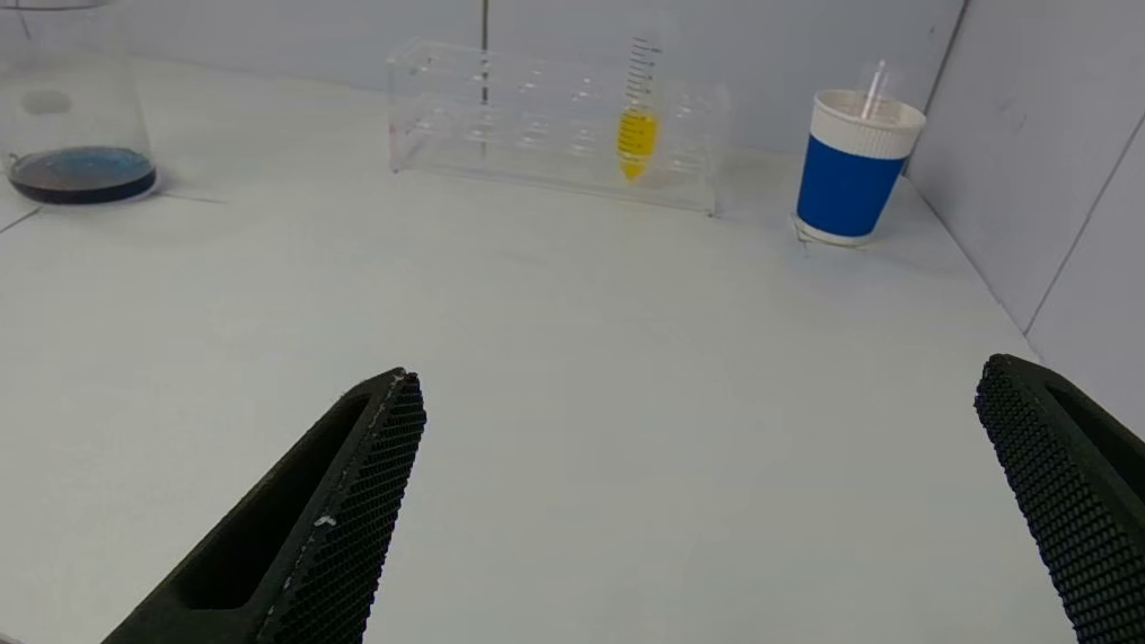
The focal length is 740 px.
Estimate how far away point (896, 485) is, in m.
0.327
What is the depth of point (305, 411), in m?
0.307
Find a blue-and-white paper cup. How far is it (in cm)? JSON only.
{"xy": [861, 148], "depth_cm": 47.9}
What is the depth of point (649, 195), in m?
0.537
